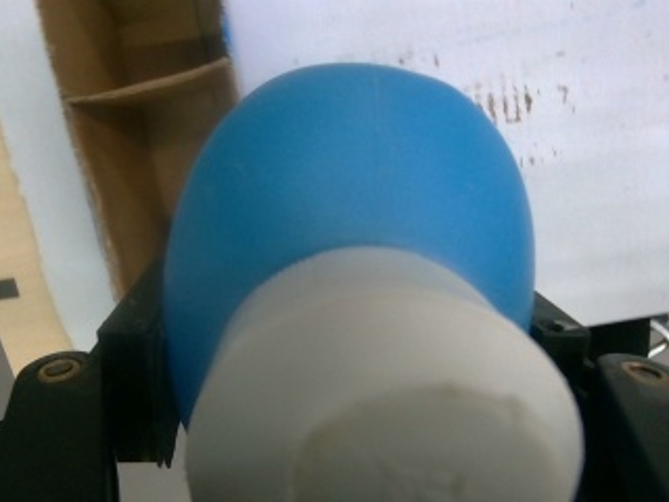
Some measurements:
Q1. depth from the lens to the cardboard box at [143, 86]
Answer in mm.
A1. 258 millimeters.

